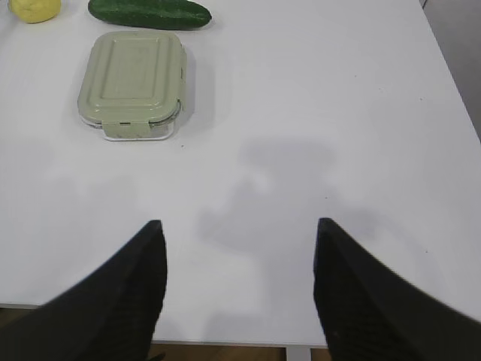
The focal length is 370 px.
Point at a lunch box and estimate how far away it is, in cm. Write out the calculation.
Location: (133, 83)
Opposite edges: (81, 85), (186, 85)
Size in pixels = 186 - 81 = 105 px
Real size ≈ 11.1 cm
Distance = focal length * real size / size in pixels = 370 * 11.1 / 105 = 39.1 cm
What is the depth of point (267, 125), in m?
0.441
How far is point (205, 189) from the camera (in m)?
0.390
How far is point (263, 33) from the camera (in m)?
0.539
